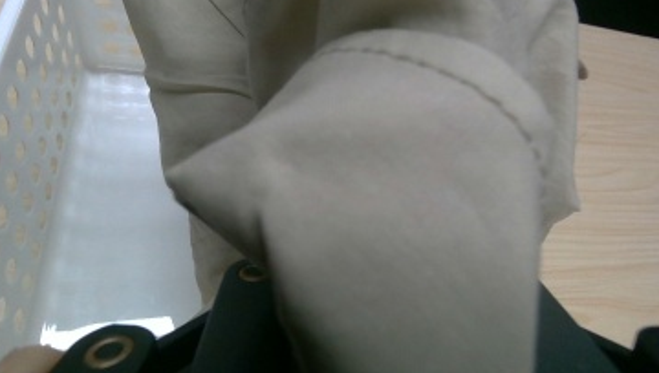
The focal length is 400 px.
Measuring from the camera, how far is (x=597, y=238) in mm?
297

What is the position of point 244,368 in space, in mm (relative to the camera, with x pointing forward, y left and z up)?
(62, 14, -29)

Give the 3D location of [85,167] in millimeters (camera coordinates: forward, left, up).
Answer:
(199, 125, 10)

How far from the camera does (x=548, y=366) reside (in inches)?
2.48

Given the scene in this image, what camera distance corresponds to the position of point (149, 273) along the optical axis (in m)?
0.18

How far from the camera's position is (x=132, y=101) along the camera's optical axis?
0.753 feet

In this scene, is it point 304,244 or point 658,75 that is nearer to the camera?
point 304,244

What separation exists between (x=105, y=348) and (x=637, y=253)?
14.08 inches

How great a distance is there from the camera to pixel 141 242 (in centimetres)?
18.9

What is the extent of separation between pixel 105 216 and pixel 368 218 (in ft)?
0.58

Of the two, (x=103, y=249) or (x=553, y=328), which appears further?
(x=103, y=249)

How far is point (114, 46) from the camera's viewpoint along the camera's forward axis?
225mm

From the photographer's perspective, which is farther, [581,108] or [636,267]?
[581,108]

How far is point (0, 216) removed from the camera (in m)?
0.13

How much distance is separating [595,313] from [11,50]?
0.34 metres

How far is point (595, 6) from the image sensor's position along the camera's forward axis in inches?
50.76

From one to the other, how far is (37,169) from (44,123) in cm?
2.1

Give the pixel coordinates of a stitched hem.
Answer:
[440,70]
